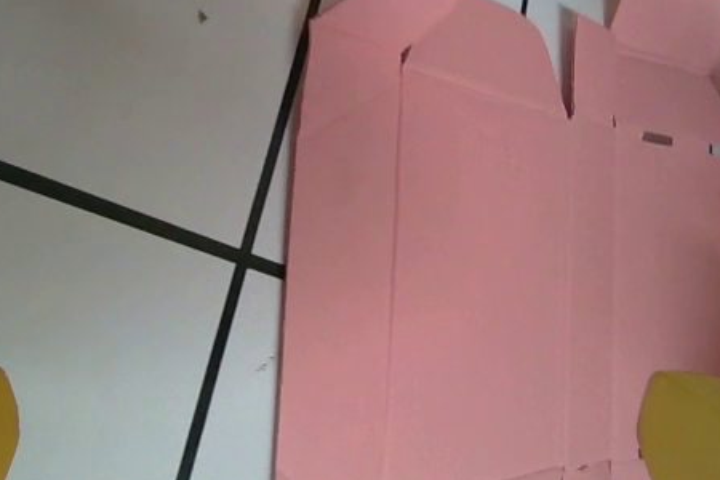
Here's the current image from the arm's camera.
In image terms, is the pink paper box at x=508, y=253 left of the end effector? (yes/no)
No
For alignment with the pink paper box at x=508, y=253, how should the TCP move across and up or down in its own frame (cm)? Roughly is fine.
Right 7 cm / down 6 cm
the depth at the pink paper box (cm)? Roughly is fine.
24 cm
